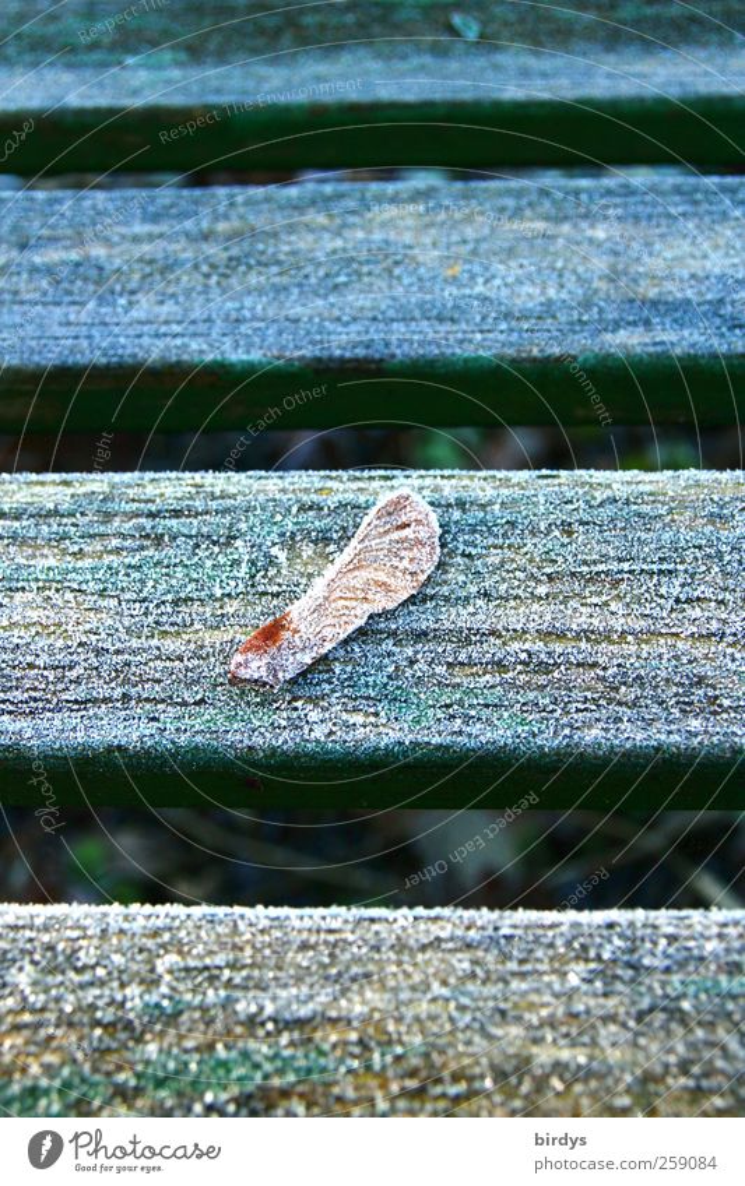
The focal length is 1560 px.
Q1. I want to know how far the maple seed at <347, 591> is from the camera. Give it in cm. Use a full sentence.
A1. The maple seed at <347, 591> lies at roughly 22.0 centimetres from the camera.

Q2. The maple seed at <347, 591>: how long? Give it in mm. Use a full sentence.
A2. At full length, the maple seed at <347, 591> measures close to 37 millimetres.

